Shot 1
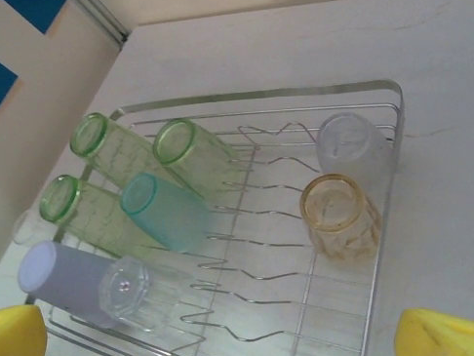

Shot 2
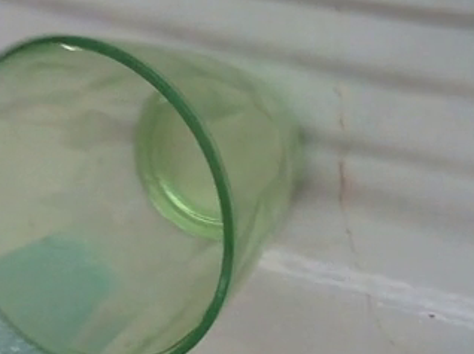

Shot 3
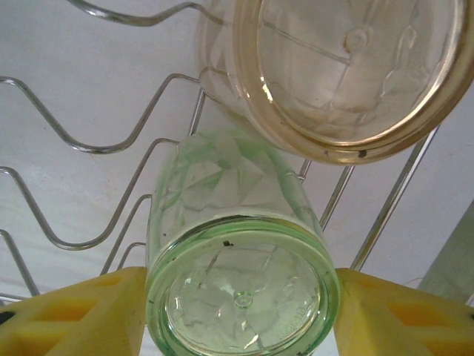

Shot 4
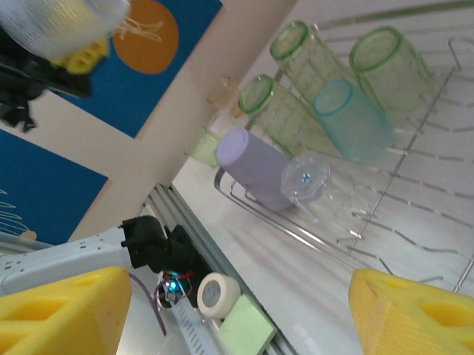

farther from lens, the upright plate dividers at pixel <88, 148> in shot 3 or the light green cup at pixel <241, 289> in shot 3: the upright plate dividers
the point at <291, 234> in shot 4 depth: 0.456 m
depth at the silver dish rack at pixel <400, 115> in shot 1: 0.454 m
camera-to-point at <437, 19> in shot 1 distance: 0.498 m
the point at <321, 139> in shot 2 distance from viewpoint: 0.202 m
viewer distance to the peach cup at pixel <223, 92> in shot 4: 0.649 m
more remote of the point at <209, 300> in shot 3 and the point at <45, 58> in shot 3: the point at <45, 58> in shot 3
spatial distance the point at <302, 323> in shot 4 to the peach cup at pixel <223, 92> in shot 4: 0.480 m
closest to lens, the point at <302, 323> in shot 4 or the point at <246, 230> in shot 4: the point at <302, 323> in shot 4
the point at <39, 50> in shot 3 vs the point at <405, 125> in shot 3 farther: the point at <39, 50> in shot 3
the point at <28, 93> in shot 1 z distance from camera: 0.785 m
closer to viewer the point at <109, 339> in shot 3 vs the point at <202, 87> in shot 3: the point at <109, 339> in shot 3
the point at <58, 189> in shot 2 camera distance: 0.180 m
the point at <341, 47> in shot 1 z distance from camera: 0.553 m
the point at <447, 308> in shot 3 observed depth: 0.066 m
